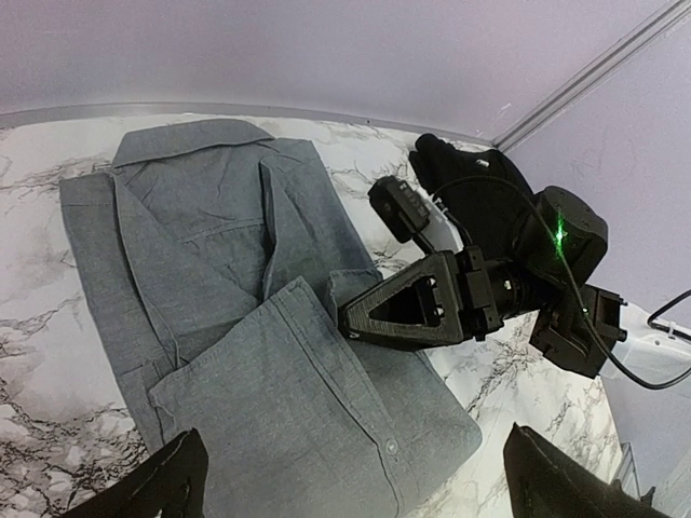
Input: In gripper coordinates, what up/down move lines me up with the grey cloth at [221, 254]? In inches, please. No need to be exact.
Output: Down by 1 inch
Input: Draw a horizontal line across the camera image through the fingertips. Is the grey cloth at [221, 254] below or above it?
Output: Above
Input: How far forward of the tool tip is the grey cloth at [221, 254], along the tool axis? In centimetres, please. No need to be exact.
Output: 20 centimetres
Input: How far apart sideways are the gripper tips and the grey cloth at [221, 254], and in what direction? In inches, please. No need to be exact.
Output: Left by 4 inches
